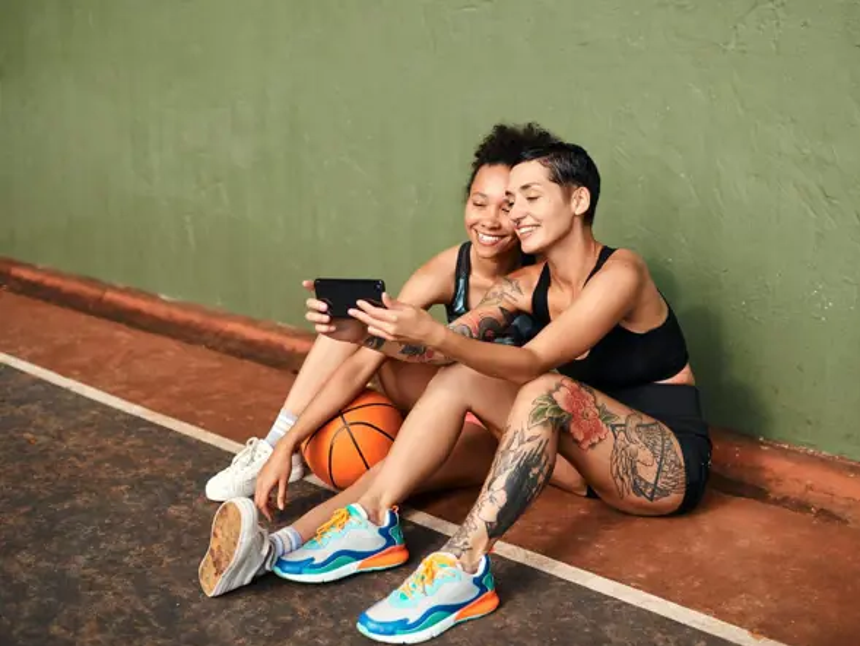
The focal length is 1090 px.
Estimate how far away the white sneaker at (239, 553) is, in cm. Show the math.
Opposite edges: (246, 498), (216, 597)
Physical size across the line of sight ≈ 32.5 cm
Apparent size = √((246 − 216)² + (597 − 498)²) = 103 px
Distance = focal length × physical size / apparent size = 1090 × 32.5 / 103 = 343.9 cm
